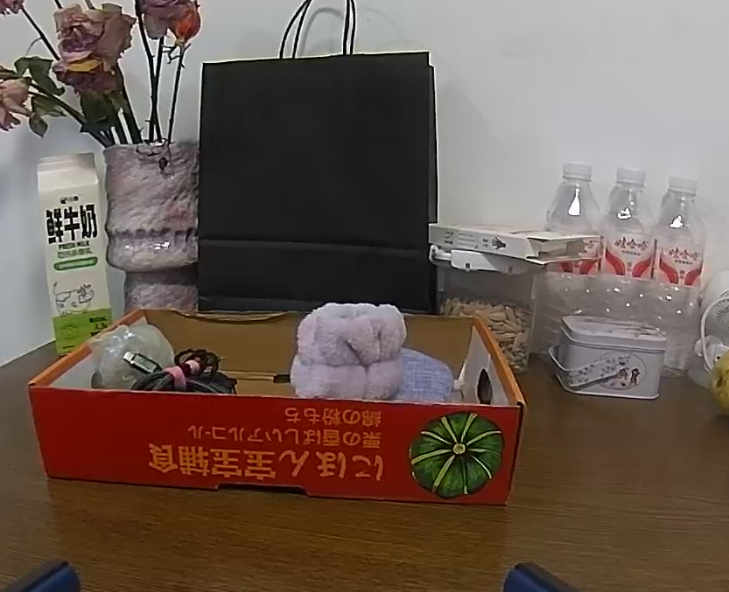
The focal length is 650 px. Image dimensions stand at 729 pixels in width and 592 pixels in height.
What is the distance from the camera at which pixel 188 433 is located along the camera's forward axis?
399 millimetres

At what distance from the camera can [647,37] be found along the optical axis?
2.175 ft

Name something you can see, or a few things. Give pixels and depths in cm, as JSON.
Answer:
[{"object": "lilac plush towel", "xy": [348, 361], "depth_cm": 38.9}]

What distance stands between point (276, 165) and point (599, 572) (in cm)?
50.4

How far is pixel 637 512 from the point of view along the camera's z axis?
1.306 ft

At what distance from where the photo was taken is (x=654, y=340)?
604 millimetres

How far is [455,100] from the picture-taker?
730mm

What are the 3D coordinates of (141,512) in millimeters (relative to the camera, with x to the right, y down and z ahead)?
(-141, 135, 379)

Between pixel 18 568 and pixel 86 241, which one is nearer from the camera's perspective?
pixel 18 568

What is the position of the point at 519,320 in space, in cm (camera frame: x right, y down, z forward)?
(16.0, 2.2, 66.2)

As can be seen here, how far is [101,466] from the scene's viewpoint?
408 mm

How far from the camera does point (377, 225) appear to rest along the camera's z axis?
2.166 ft

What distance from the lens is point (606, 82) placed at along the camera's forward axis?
0.686 meters

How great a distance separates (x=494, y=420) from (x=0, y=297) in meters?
0.841

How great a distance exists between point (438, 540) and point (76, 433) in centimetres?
24.9

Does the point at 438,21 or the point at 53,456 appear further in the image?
the point at 438,21

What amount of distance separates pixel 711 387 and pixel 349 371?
0.406 m

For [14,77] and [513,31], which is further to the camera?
[513,31]
